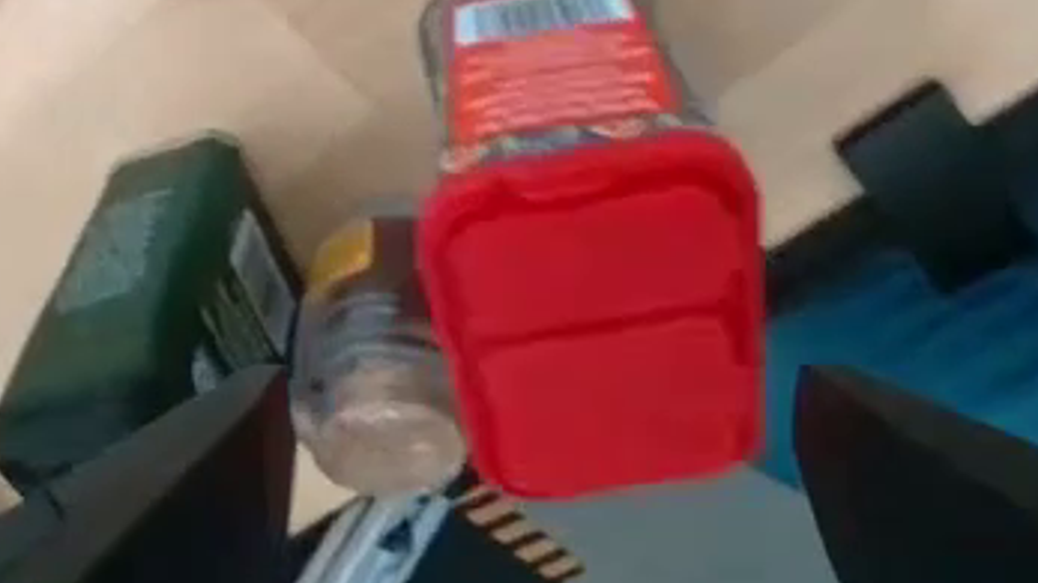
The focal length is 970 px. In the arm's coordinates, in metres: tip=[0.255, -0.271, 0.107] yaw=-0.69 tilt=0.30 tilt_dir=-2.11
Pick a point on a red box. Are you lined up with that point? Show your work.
Red box: at (590, 279)
Spot straight below the gripper: (502, 247)
Error right in the image ≈ 0.012 m
Error up in the image ≈ -0.005 m
Image right, in the arm's axes = (cos(yaw), sin(yaw)) = (cos(-0.69), sin(-0.69)) = (0.771, -0.637)
Image up, in the arm's axes = (-sin(yaw), cos(yaw)) = (0.637, 0.771)
Move = error right × image right + error up × image up = 0.012 × (0.771, -0.637) + (-0.005) × (0.637, 0.771) = (0.006, -0.011) m
Target = tip + move = (0.255, -0.271) + (0.006, -0.011) = (0.261, -0.282) m
Length of the move = √(0.006² + (-0.011)²) = 0.013 m
Lined up (within 0.02 m)? 0.013 < 0.02, so yes
